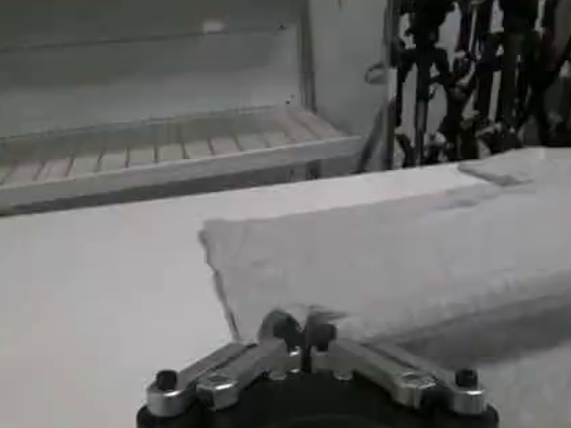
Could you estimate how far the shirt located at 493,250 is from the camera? approx. 40.2 cm
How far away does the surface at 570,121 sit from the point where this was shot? approx. 138.1 cm
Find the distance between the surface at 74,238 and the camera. approx. 47.4 cm
